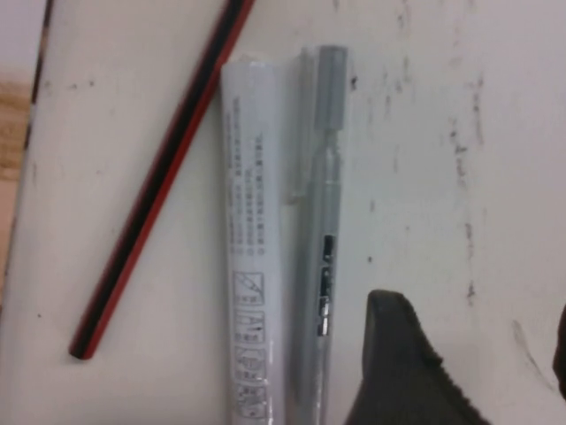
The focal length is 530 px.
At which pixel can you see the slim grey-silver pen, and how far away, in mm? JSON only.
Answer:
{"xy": [320, 266], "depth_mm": 148}

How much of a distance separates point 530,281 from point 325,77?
79 millimetres

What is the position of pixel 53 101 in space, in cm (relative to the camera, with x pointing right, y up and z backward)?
(-6.2, 3.3, -15.1)

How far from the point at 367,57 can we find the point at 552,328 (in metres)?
0.090

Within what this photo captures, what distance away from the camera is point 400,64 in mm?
142

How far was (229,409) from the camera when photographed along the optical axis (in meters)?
0.157

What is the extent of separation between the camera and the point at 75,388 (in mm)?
160

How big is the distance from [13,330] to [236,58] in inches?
4.03

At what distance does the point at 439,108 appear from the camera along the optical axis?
0.143m

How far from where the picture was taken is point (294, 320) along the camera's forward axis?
15.3 cm

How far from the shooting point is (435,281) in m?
0.149

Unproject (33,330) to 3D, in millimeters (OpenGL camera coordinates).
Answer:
(-72, -33, -159)

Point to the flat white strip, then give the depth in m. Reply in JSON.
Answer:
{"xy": [249, 257], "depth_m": 0.145}

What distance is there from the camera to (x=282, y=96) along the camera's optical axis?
14.5 cm

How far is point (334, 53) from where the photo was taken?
0.140 metres

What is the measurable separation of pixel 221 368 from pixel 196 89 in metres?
0.080
